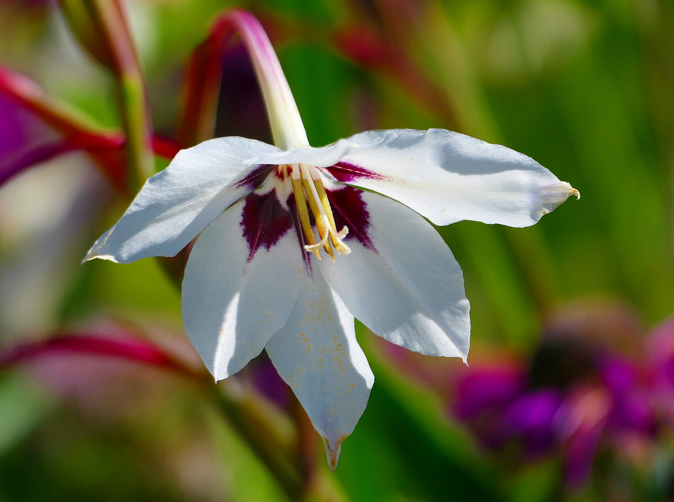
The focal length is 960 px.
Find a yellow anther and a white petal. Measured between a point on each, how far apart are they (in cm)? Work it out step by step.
Yellow anther: pixel (319, 209), depth ≈ 16.6 cm
White petal: pixel (457, 177), depth ≈ 14.4 cm
Offset in the image plane ≈ 2.1 cm
Depth offset = 16.6 − 14.4 = 2.2 cm
Total distance = √(offset in the image plane² + depth offset²) = √(2.1² + 2.2²) = 3.0 cm
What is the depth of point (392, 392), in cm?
23.5
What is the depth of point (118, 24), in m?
0.166
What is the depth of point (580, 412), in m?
0.242
